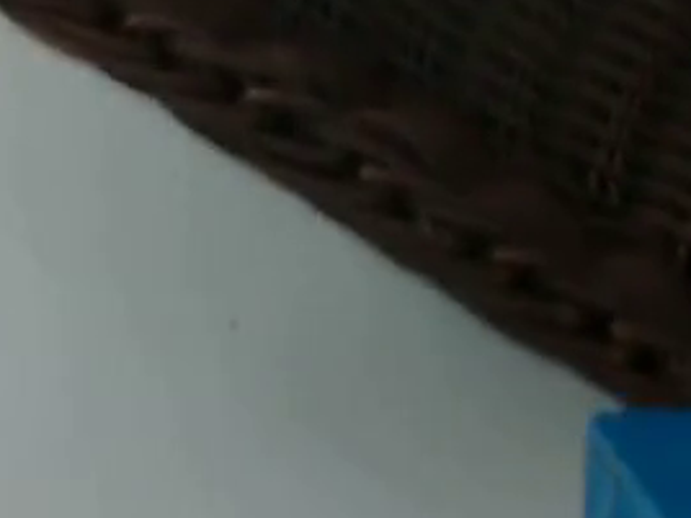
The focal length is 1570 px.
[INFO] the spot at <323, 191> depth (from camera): 25.8 cm.
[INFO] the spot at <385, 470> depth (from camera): 30.5 cm.
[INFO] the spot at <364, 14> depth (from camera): 31.1 cm.
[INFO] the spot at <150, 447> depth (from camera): 30.8 cm.
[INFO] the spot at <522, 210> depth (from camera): 26.8 cm.
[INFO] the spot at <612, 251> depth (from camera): 27.5 cm.
